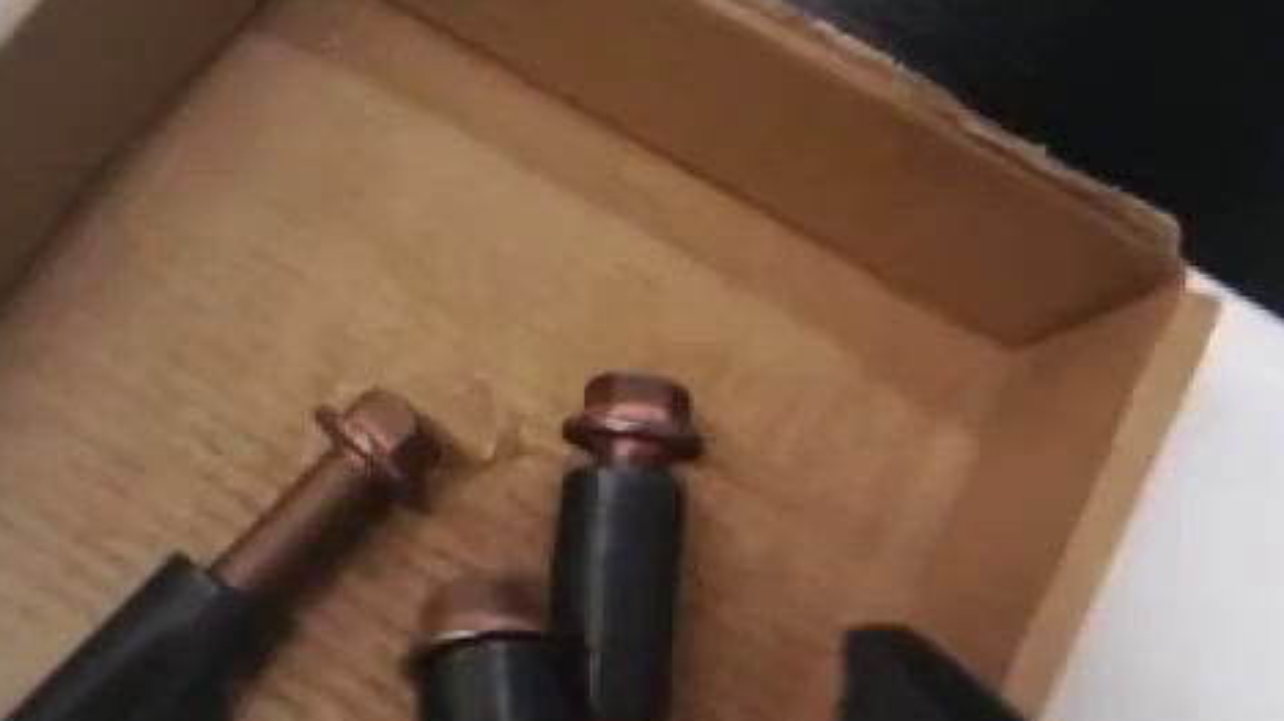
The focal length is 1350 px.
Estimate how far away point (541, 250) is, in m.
0.225
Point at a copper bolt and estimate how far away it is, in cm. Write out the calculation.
Location: (379, 459)
Endpoints: (270, 598), (403, 401)
Apparent size = √((403 - 270)² + (598 - 401)²) = 238 px
Physical size ≈ 3.5 cm
Distance from the camera = focal length × physical size / apparent size = 1350 × 3.5 / 238 = 19.9 cm
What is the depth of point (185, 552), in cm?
20.6
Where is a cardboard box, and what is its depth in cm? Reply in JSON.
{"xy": [336, 111], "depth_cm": 23.1}
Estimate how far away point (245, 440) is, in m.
0.211
